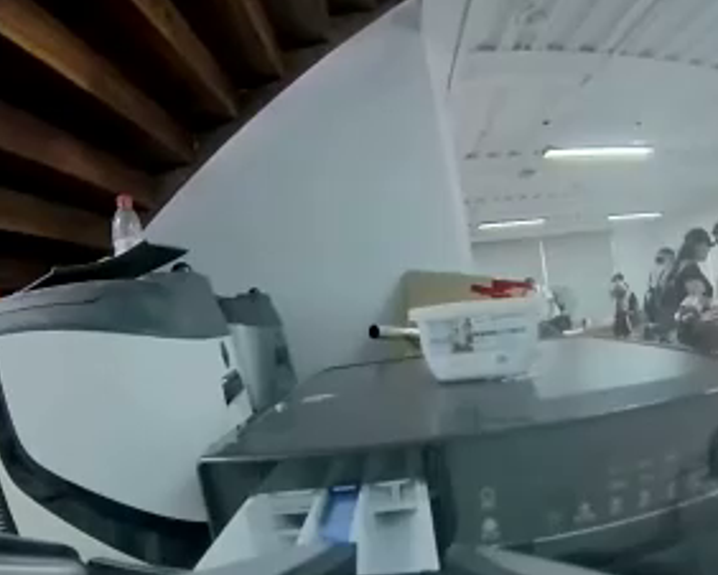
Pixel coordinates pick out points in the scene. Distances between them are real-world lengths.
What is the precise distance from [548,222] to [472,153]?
1690mm

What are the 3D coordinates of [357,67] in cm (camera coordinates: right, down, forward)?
(-2.1, -102.2, 172.9)

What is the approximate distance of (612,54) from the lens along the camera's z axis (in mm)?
2219

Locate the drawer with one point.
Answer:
(350, 522)

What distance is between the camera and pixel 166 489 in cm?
45.8

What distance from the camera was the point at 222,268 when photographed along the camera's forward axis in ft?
5.488

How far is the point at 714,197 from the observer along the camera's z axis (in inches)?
155.54

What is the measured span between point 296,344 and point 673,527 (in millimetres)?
1547

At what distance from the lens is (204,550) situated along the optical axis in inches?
17.98

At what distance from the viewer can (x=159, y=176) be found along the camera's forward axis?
65.76 inches

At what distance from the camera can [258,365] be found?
3.894 ft

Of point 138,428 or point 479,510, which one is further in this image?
point 138,428

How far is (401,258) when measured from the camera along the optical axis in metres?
1.721

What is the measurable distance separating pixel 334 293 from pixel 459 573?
5.310 feet

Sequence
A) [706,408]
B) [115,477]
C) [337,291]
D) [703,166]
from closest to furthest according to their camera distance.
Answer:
[706,408] → [115,477] → [337,291] → [703,166]

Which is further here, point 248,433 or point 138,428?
point 138,428

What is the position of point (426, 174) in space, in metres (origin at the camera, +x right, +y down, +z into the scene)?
(0.299, -0.524, 1.753)

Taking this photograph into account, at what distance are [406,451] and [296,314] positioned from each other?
4.718ft
